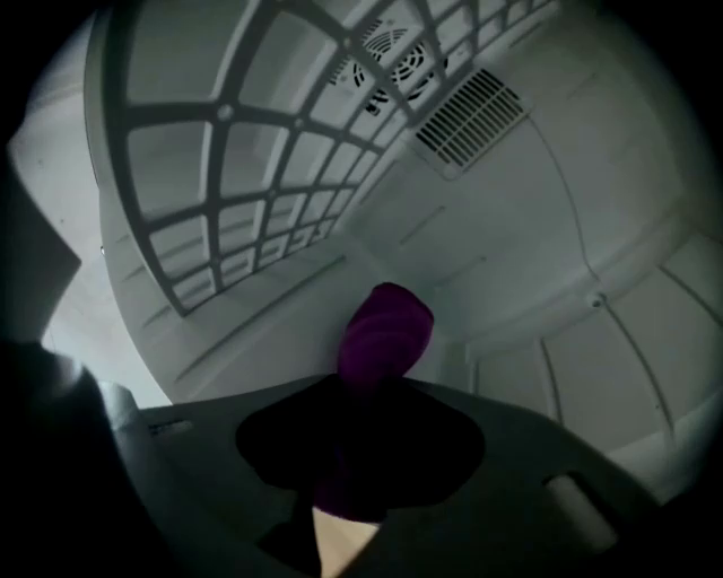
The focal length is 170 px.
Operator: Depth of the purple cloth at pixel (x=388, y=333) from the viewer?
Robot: 10.6cm
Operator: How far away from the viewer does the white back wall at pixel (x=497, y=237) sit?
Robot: 12.2cm
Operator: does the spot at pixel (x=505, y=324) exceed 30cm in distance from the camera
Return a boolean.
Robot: false
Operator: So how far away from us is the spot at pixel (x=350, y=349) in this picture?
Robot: 10.5cm
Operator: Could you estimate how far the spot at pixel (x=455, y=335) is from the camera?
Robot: 18.3cm
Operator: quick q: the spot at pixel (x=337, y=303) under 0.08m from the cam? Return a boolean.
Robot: false
